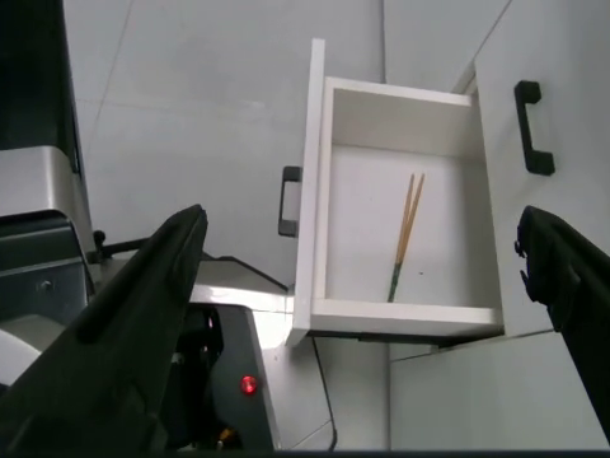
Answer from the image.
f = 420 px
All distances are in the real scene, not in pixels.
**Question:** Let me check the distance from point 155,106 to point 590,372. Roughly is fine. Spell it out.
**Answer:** One hundred nineteen centimetres.

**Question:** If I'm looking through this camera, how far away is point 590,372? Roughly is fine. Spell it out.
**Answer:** Nine centimetres.

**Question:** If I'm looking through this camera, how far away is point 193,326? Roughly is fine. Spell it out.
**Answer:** Seventy-three centimetres.

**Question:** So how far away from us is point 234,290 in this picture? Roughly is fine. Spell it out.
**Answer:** Seventy-four centimetres.

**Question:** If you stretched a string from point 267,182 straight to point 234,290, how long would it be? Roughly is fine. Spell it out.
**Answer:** Thirty-eight centimetres.

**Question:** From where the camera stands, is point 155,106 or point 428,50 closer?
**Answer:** Point 428,50.

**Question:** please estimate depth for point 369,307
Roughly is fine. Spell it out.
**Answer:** Forty-seven centimetres.

